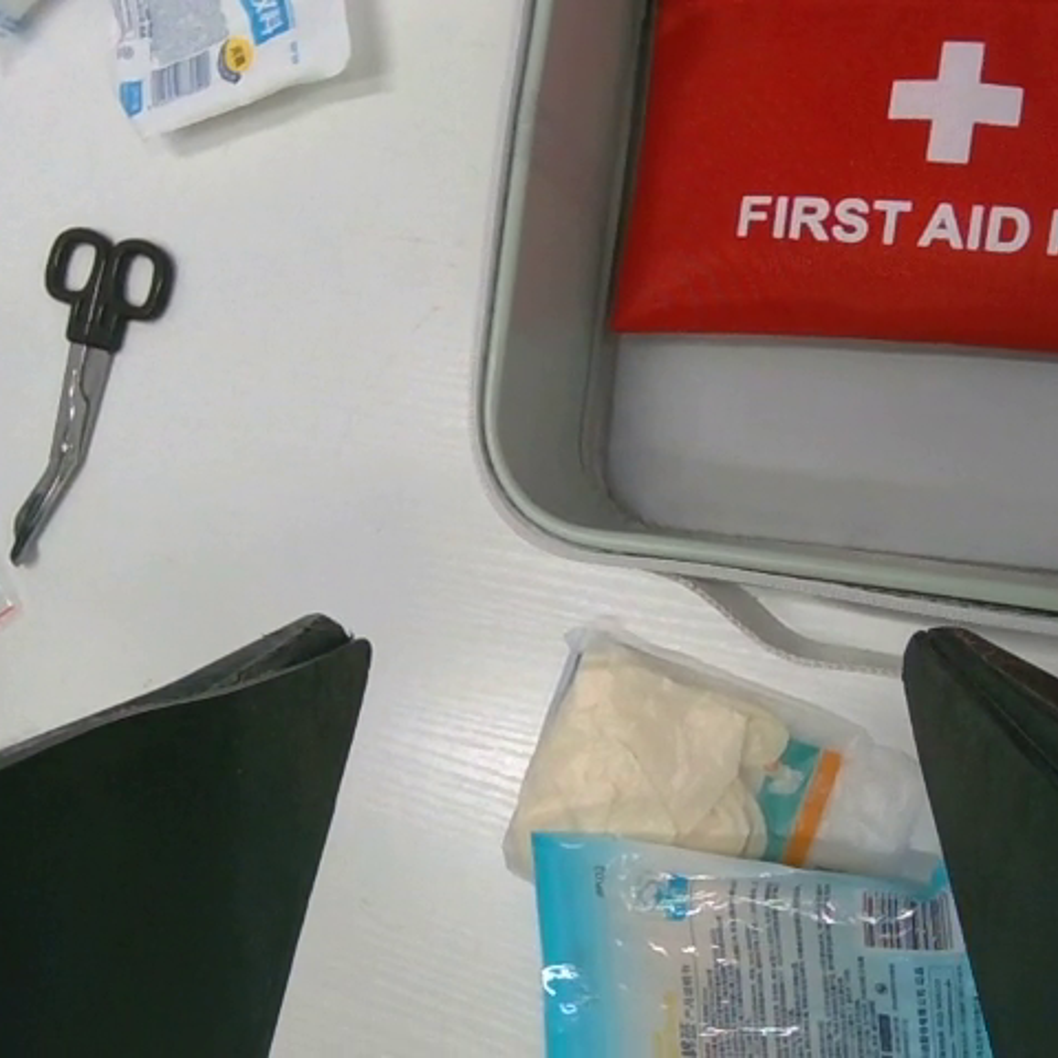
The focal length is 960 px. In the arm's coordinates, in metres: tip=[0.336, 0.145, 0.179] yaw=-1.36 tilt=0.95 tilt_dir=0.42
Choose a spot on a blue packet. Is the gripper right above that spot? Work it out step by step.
Blue packet: pixel (715, 957)
Where the gripper would land: (787, 605)
Gap right in the image: about -0.021 m
Gap up in the image: about -0.111 m
Image right, in the arm's axes = (cos(yaw), sin(yaw)) = (cos(-1.36), sin(-1.36)) = (0.209, -0.978)
Image up, in the arm's axes = (-sin(yaw), cos(yaw)) = (0.978, 0.209)
Move = gap right * image right + gap up * image up = -0.021 * (0.209, -0.978) + (-0.111) * (0.978, 0.209) = (-0.113, -0.003) m
New position = tip + move = (0.336, 0.145) + (-0.113, -0.003) = (0.223, 0.142) m
Length of the move = sqrt((-0.113)^2 + (-0.003)^2) = 0.113 m
Lined up (within 0.02 m)? 0.113 >= 0.02, so no
